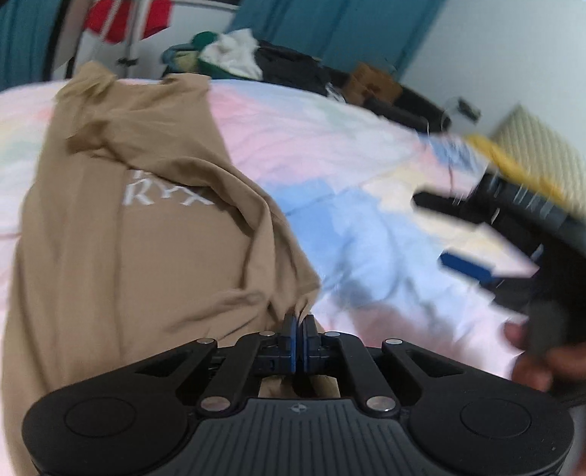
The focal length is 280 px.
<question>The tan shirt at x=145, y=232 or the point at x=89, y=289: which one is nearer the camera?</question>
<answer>The point at x=89, y=289, by the look of it.</answer>
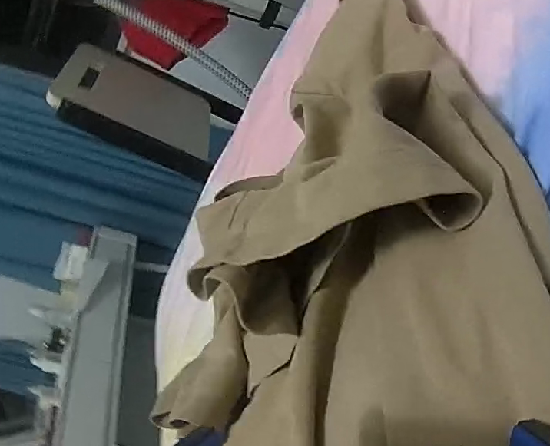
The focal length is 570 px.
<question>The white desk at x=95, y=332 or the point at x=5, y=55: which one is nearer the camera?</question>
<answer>The white desk at x=95, y=332, by the look of it.</answer>
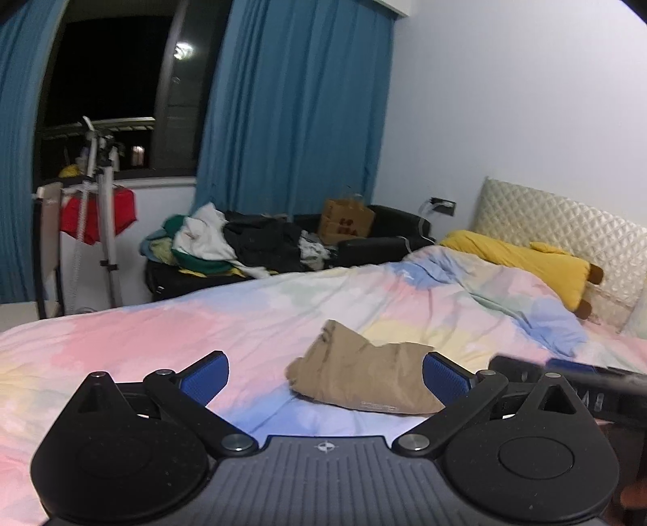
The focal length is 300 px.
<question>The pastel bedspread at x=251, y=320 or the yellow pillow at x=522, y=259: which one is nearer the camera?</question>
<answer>The pastel bedspread, by the look of it.</answer>
